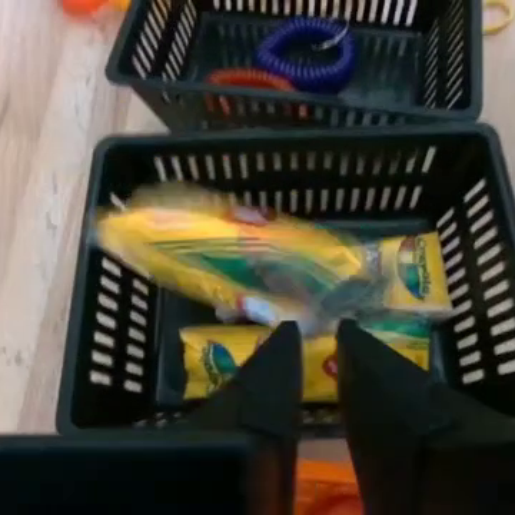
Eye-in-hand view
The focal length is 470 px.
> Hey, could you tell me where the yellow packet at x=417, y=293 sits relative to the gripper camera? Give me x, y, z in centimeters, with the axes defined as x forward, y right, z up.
(18.5, 5.8, -1.4)
